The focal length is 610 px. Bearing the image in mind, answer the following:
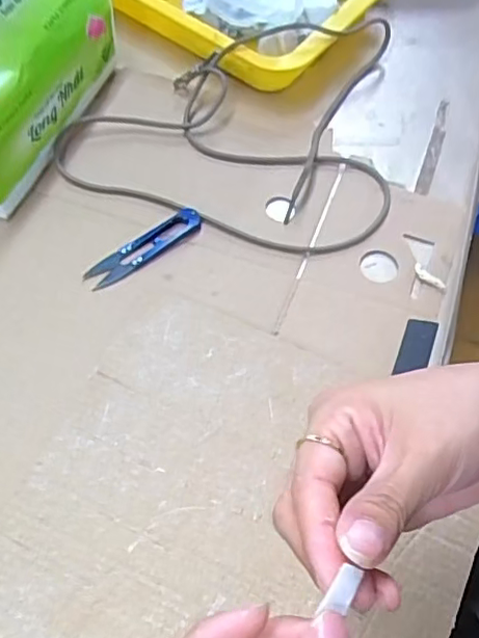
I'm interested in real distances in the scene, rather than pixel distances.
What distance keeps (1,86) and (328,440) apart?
360 millimetres

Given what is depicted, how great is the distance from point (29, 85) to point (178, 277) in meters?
0.170

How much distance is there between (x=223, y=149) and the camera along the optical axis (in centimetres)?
54.8

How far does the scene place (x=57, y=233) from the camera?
50.4 centimetres

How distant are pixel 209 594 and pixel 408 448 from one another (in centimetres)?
19.4

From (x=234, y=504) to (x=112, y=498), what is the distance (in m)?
0.078

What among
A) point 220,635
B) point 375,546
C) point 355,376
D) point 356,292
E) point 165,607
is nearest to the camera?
point 220,635

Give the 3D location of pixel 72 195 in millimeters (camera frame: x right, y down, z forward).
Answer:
(-135, -96, 522)

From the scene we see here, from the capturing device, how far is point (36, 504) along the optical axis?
37.8cm

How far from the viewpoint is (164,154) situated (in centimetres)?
54.6

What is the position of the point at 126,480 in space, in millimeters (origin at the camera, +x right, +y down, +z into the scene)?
(-73, 106, 388)

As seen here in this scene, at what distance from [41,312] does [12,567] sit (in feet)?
0.613

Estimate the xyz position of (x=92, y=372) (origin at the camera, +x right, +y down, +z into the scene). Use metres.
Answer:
(-0.103, 0.039, 0.433)

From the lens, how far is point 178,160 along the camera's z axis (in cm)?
54.1

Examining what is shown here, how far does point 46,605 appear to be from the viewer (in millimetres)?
346

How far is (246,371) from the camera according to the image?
432mm

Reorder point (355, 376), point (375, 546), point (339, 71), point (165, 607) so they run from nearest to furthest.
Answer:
1. point (375, 546)
2. point (165, 607)
3. point (355, 376)
4. point (339, 71)

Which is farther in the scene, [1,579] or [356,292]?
[356,292]

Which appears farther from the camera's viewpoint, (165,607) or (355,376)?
(355,376)

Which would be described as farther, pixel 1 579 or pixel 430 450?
pixel 1 579

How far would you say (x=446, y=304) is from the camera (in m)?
0.475

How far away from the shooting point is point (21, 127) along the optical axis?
0.483m

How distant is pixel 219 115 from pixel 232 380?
260 millimetres
